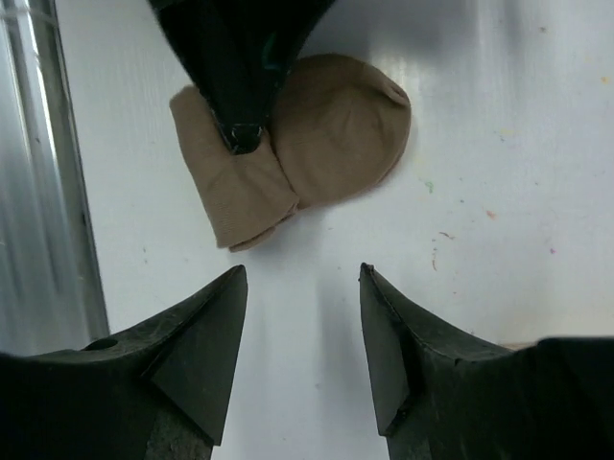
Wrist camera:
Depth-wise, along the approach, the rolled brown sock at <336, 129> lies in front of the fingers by 0.096 m.
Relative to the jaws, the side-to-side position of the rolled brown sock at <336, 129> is 0.016 m right.
